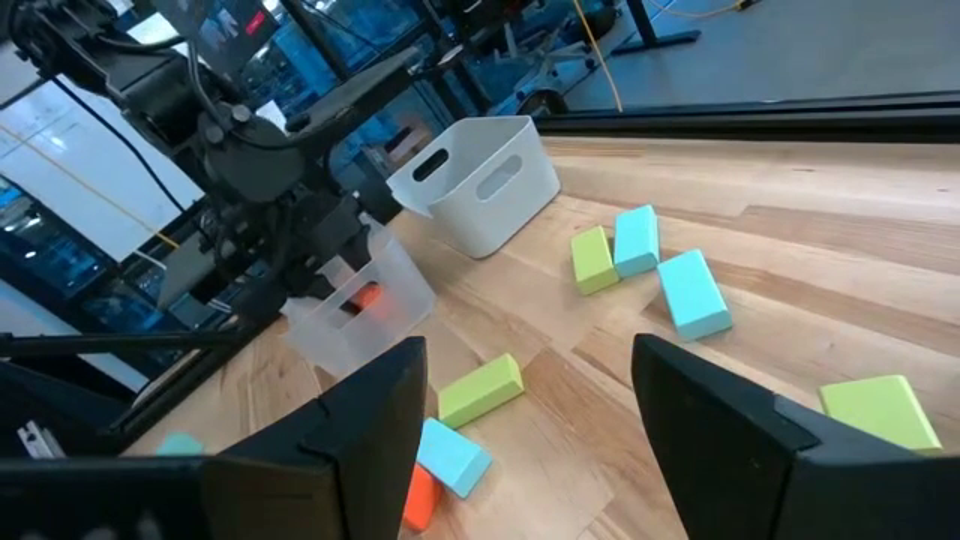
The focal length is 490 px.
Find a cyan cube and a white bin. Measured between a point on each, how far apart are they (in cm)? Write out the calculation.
Cyan cube: at (692, 291), depth ~ 29.4 cm
White bin: at (477, 182), depth ~ 46.0 cm
Offset across the image ~ 16.5 cm
Depth offset = 46.0 - 29.4 = 16.6 cm
Total distance = sqrt(offset across the image**2 + depth offset**2) = sqrt(16.5**2 + 16.6**2) = 23.4 cm
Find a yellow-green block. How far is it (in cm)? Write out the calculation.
Position in the image: (482, 390)
Opposite edges: (439, 414), (519, 370)
Size in the image = sqrt((519 - 439)**2 + (414 - 370)**2) = 91 px
Physical size ~ 6.4 cm
Distance = focal length * physical size / size in the image = 490 * 6.4 / 91 = 34.5 cm
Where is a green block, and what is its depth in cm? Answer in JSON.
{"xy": [872, 404], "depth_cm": 18.3}
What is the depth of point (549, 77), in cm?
355.6
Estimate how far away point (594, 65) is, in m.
3.572
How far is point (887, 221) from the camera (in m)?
0.271
